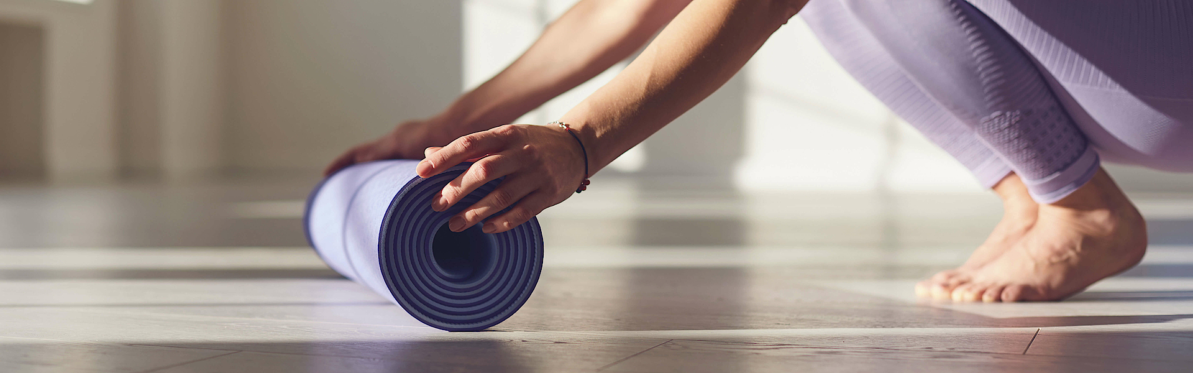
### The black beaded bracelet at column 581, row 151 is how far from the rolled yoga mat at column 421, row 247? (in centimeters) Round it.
16

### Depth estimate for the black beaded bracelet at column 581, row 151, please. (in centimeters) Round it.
118

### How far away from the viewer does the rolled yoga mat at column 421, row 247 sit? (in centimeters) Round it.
121

